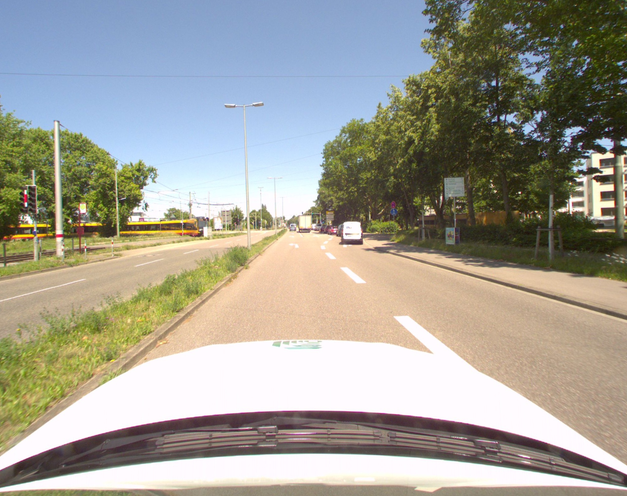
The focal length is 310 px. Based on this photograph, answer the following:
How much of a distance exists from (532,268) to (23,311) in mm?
13146

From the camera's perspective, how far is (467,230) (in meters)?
22.6

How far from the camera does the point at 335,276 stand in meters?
9.31

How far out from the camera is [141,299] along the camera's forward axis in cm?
569

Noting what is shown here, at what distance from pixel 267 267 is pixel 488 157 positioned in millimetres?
16801

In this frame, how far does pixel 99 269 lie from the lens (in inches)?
498

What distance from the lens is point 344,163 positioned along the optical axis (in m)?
55.3

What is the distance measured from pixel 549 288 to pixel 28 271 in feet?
55.8

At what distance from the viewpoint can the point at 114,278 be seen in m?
10.2

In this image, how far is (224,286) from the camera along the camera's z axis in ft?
25.7

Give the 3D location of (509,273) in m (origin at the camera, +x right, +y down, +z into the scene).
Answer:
(5.45, 0.68, 9.07)

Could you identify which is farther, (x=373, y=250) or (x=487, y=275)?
(x=373, y=250)

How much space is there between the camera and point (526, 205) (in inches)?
1915

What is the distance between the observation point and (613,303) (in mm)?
5823

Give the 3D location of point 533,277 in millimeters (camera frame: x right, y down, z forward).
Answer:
(5679, 726, 8474)

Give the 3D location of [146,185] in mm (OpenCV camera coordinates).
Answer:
(-30908, -11375, 53936)

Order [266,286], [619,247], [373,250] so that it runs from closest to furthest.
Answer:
[266,286], [619,247], [373,250]

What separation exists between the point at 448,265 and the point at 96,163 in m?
61.2

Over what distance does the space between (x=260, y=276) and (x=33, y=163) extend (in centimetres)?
5184

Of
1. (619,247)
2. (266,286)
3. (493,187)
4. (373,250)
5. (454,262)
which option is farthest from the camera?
(493,187)

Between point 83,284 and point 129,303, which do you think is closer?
point 129,303

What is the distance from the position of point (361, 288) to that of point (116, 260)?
49.0 ft

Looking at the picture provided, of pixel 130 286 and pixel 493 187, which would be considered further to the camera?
pixel 493 187
